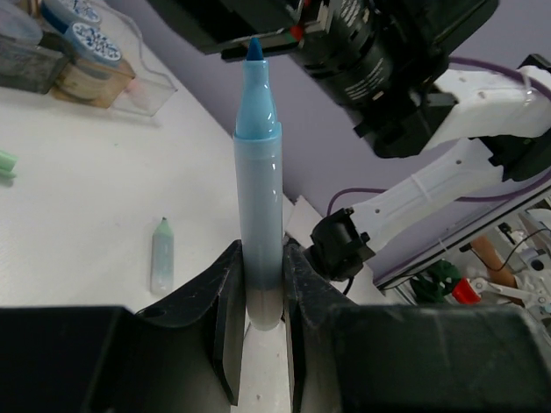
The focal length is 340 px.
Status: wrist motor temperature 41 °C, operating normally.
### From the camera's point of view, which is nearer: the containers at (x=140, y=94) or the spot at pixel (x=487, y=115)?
spot at pixel (x=487, y=115)

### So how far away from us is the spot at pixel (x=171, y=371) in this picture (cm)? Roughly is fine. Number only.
4

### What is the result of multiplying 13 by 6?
78

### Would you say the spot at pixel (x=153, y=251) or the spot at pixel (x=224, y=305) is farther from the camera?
spot at pixel (x=153, y=251)

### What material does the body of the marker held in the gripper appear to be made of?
Plastic

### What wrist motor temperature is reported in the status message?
41 °C

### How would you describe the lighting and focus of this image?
The scene is rather dimly lit, and the background is somewhat blurred.

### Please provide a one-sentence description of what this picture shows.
A black gripper holds a light blue marker upright above a white table, with another marker and some containers on the table and a white and black robotic arm in view.

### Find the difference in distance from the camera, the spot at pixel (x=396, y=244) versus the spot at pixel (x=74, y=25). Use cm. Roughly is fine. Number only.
41

